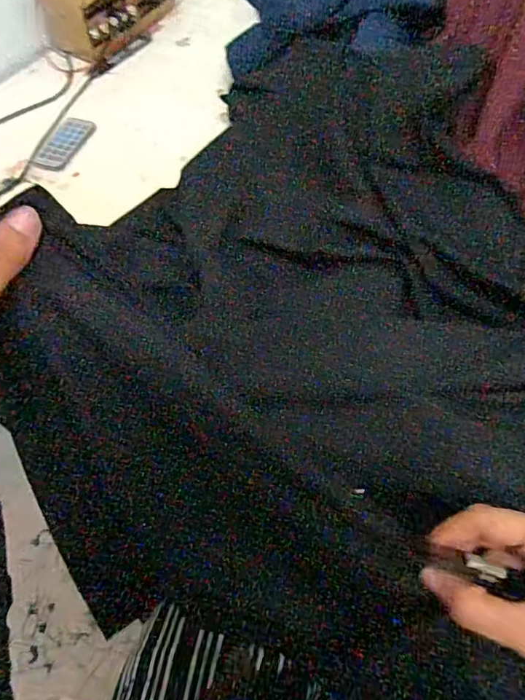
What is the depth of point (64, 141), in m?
0.592
